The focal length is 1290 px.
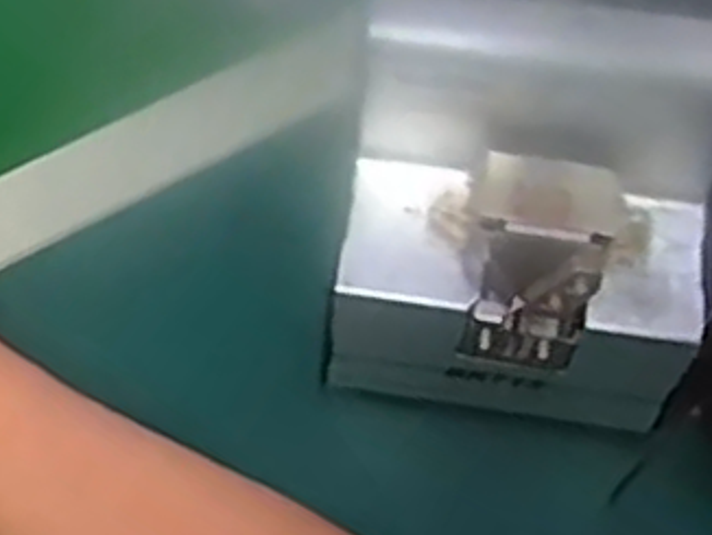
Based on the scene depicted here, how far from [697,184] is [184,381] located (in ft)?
0.66

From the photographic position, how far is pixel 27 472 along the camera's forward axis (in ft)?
1.39

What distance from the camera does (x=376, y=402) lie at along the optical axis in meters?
0.49

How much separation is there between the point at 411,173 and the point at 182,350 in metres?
0.11

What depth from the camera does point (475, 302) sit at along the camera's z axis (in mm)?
435

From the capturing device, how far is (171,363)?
1.620ft

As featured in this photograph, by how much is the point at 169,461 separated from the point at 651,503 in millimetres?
177

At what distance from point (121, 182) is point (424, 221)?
0.16 meters

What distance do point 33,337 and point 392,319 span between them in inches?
5.64

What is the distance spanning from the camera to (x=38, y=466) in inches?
16.66

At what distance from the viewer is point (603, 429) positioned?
1.577ft

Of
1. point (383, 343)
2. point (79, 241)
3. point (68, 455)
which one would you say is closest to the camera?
point (68, 455)

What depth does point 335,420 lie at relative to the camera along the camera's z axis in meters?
0.49

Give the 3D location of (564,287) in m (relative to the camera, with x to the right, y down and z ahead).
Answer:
(0.068, 0.006, 0.430)

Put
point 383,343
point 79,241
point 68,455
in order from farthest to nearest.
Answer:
point 79,241
point 383,343
point 68,455

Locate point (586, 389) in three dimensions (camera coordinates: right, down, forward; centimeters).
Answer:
(8.0, 4.2, 46.1)

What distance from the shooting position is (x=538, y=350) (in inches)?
17.50

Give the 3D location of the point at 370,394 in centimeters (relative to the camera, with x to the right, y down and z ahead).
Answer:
(0.5, 4.8, 49.2)

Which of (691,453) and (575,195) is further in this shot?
(691,453)

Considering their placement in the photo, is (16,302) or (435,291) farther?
(16,302)

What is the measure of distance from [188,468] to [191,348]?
87 mm

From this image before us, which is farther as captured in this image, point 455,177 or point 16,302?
point 16,302

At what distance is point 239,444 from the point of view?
498 millimetres
